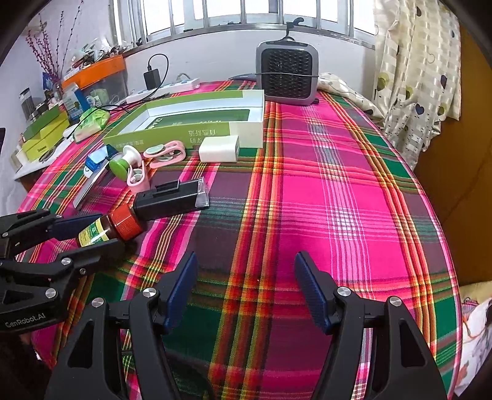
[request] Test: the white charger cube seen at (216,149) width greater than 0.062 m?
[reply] No
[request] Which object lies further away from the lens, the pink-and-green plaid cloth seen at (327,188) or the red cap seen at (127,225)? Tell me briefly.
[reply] The pink-and-green plaid cloth, it's more distant.
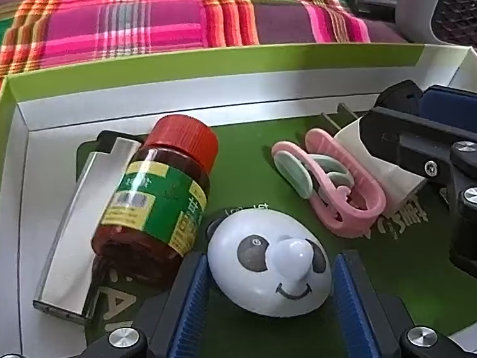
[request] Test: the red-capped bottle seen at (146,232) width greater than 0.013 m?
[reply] Yes
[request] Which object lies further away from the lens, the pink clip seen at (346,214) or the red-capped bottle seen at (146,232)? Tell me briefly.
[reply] The pink clip, it's more distant.
